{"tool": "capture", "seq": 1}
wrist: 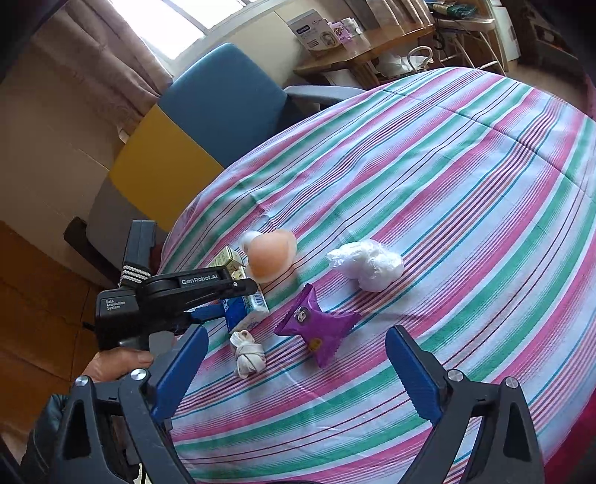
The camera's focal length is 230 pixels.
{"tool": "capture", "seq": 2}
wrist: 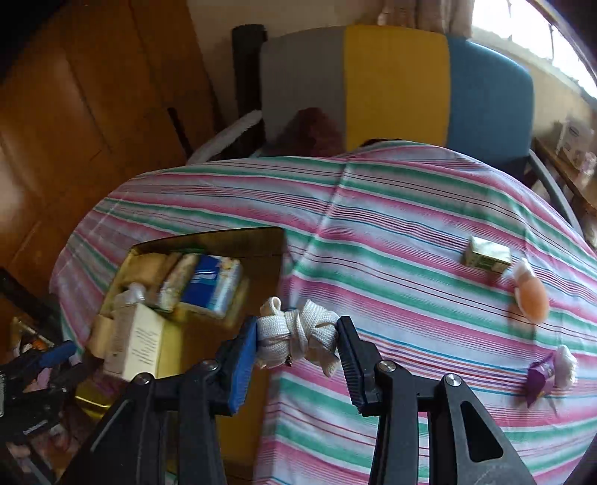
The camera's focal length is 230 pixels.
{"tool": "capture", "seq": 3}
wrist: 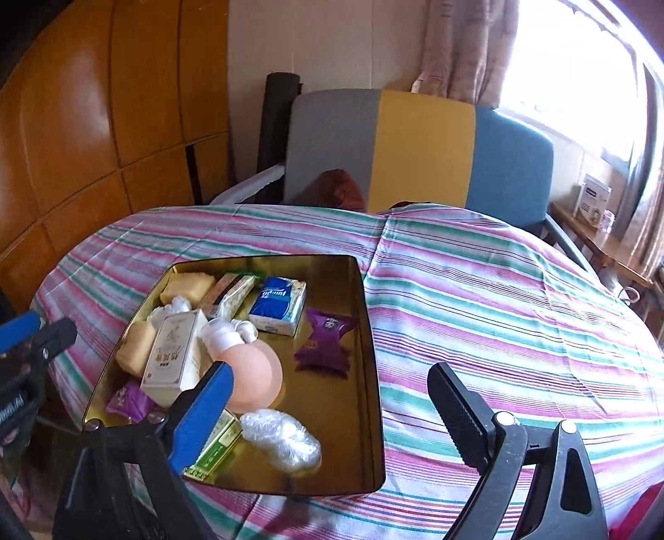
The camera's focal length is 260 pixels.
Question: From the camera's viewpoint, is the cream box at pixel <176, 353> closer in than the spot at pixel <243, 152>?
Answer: yes

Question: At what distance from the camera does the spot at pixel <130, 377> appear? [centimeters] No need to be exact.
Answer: 19 cm

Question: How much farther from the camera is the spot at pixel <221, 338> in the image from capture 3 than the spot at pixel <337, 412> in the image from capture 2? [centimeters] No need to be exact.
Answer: 4 cm

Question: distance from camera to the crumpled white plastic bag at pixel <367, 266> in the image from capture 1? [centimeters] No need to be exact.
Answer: 18 cm

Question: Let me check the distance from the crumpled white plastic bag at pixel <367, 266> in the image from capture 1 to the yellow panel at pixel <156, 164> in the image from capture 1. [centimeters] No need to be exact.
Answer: 90 cm

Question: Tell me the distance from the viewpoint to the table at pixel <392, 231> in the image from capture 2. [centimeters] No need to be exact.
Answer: 30 cm

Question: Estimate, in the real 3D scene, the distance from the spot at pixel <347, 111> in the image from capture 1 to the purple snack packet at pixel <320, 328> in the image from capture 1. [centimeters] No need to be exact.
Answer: 38 cm

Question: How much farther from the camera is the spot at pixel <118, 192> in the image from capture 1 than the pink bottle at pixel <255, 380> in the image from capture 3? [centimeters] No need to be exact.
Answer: 53 cm

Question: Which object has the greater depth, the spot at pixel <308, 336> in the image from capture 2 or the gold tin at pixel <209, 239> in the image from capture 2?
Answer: the gold tin at pixel <209, 239> in the image from capture 2

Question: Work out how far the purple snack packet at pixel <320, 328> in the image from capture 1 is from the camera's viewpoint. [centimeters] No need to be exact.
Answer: 18 cm

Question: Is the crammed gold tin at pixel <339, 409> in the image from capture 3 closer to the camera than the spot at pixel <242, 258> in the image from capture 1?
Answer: yes

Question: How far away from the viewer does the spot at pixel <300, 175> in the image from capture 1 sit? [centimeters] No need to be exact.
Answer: 35 cm

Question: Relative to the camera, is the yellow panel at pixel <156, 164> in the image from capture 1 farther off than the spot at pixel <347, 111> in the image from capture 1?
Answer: yes

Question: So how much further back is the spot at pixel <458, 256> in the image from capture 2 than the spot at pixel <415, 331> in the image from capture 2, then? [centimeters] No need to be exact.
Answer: 4 cm

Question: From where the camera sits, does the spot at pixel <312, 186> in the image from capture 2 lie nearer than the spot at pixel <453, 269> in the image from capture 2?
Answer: no

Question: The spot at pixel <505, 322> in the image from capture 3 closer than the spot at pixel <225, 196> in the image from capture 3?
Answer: yes

